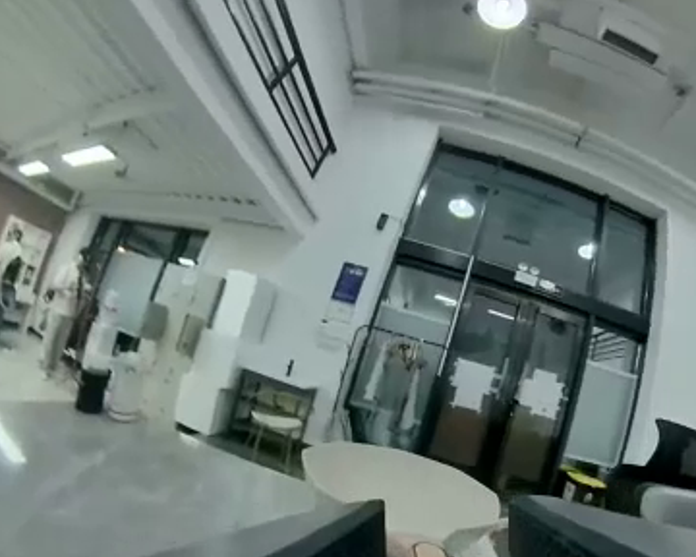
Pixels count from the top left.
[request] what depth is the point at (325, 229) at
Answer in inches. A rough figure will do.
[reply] About 140 inches.
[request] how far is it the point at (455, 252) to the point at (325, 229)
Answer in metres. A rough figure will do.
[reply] About 1.51 metres.
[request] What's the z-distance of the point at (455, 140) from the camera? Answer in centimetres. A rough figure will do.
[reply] About 387 centimetres.
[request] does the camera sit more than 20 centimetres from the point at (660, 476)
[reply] Yes.
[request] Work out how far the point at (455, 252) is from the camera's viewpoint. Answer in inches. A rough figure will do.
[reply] About 129 inches.
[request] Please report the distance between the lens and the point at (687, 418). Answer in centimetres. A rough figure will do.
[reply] About 155 centimetres.
